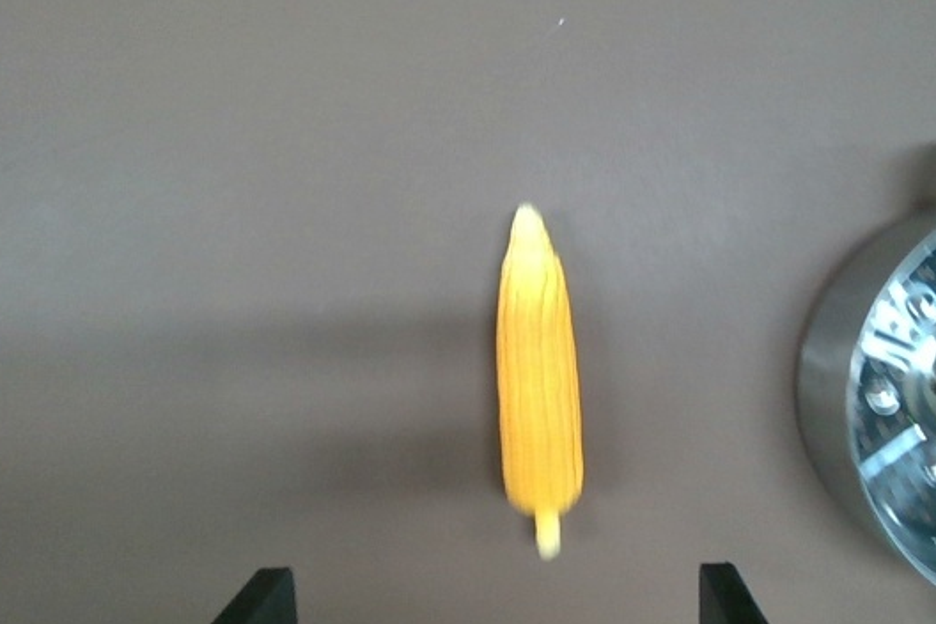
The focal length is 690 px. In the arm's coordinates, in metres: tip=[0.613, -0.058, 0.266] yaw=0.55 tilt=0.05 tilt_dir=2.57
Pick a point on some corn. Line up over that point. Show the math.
Corn: pixel (538, 383)
Spot straight below the gripper: (530, 399)
Offset right in the image ≈ 0.004 m
Offset up in the image ≈ 0.010 m
Image right, in the arm's axes = (cos(yaw), sin(yaw)) = (cos(0.55), sin(0.55)) = (0.853, 0.523)
Image up, in the arm's axes = (-sin(yaw), cos(yaw)) = (-0.523, 0.853)
Move = offset right * image right + offset up * image up = 0.004 * (0.853, 0.523) + 0.010 * (-0.523, 0.853) = (-0.002, 0.011) m
Goal = tip + move = (0.613, -0.058) + (-0.002, 0.011) = (0.611, -0.047) m
Length of the move = sqrt((-0.002)^2 + 0.011^2) = 0.011 m
Lined up before moving (within 0.02 m)? 0.011 < 0.02, so yes
